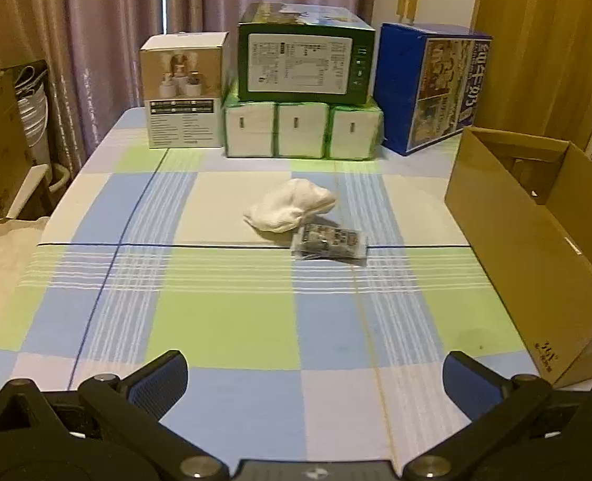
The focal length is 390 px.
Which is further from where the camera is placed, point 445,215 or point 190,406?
point 445,215

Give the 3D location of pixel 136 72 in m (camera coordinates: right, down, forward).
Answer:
(-0.664, -0.696, 1.427)

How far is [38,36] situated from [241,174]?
141.4 centimetres

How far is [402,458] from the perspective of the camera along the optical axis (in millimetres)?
275

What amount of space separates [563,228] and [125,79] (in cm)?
160.8

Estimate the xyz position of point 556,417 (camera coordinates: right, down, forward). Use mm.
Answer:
(62, 42, 72)

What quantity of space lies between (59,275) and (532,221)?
1.756 ft

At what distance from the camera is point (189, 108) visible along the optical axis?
602 mm

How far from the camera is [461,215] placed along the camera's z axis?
1.684ft

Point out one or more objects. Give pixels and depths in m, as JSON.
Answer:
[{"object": "green box", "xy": [305, 54], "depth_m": 0.530}, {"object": "blue carton", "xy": [431, 86], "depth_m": 0.610}, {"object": "open cardboard box", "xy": [539, 236], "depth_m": 0.340}, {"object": "crumpled white cloth", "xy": [290, 204], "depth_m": 0.467}, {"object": "beige box", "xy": [182, 89], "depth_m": 0.579}]

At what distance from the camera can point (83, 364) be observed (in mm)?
325

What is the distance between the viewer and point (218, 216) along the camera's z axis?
512mm

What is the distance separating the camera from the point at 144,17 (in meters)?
1.284

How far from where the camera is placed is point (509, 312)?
0.396 meters

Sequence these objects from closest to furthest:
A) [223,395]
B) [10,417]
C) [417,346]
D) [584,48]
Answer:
[10,417] → [223,395] → [417,346] → [584,48]

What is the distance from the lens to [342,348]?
363 millimetres

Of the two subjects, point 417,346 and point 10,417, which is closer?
point 10,417

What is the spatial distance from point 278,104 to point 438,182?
0.286 meters
